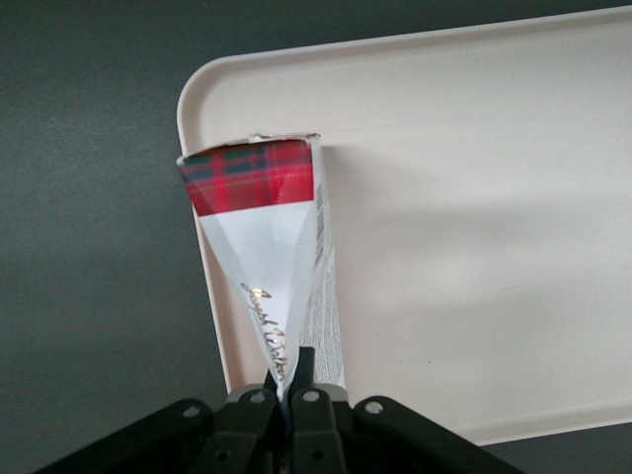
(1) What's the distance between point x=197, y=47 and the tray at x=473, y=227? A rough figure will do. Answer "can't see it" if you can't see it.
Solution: 20 centimetres.
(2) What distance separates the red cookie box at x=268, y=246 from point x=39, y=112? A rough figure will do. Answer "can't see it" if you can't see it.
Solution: 20 centimetres.
